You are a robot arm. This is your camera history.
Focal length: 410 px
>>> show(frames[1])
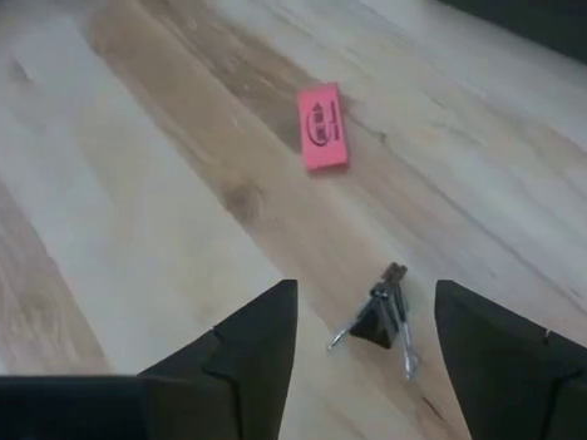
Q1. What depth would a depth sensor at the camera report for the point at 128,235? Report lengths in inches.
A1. The depth is 9 inches.

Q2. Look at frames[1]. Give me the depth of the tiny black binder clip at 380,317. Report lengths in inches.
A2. Its depth is about 5 inches.

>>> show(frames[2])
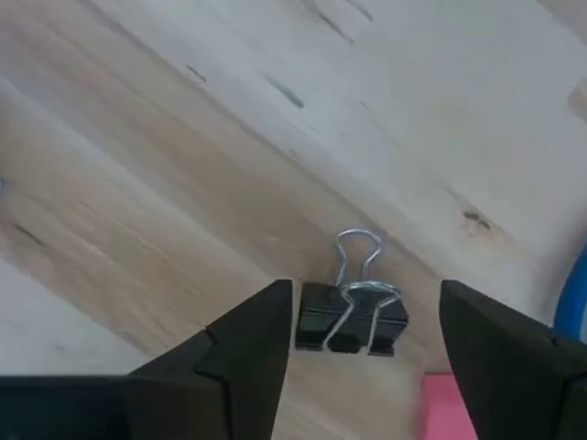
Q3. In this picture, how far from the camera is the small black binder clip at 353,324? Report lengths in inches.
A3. Close to 5 inches.

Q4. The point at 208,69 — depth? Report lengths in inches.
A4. 5 inches from the camera.

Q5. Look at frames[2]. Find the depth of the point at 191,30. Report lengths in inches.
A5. 5 inches from the camera.

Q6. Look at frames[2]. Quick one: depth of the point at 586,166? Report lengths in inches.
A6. 5 inches from the camera.

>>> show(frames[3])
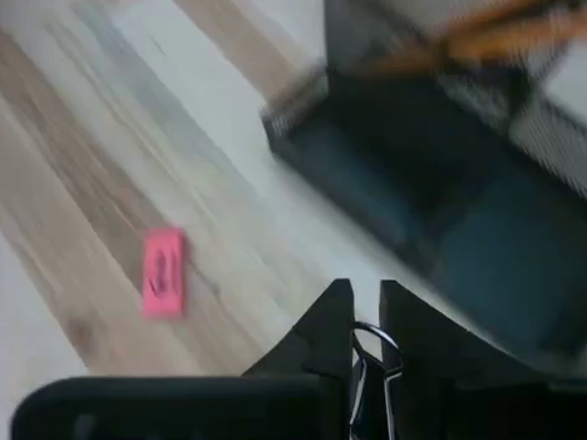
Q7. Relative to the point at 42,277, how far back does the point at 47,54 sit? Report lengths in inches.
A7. About 2 inches.

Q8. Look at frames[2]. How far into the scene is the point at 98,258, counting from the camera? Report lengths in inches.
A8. The depth is 5 inches.

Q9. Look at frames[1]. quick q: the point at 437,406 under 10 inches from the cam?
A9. yes

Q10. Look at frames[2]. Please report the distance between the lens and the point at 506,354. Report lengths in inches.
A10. Close to 3 inches.

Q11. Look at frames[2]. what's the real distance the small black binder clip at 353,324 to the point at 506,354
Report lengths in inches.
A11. approx 2 inches

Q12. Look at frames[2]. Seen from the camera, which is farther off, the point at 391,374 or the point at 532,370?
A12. The point at 391,374 is more distant.

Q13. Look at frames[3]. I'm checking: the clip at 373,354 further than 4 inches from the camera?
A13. yes

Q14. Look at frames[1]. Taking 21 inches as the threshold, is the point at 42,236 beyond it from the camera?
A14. no

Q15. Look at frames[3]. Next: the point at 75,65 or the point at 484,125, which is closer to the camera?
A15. That would be the point at 484,125.

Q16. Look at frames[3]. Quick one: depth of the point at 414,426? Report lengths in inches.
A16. 3 inches or so.

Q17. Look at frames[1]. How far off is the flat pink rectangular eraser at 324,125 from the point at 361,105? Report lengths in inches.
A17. 1 inch

